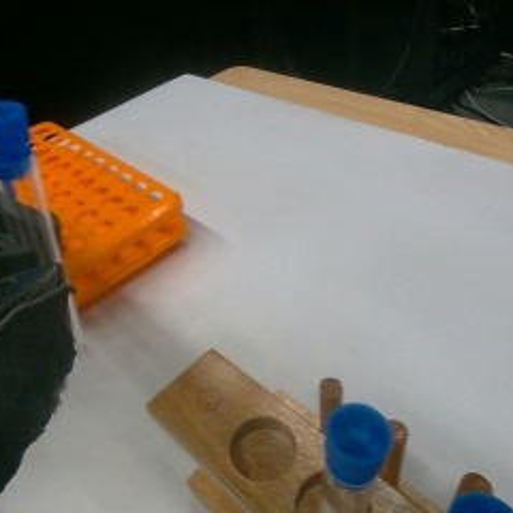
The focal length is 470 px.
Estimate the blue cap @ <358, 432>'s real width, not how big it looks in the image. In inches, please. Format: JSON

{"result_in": 0.6}

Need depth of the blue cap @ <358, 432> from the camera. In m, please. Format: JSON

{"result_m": 0.116}

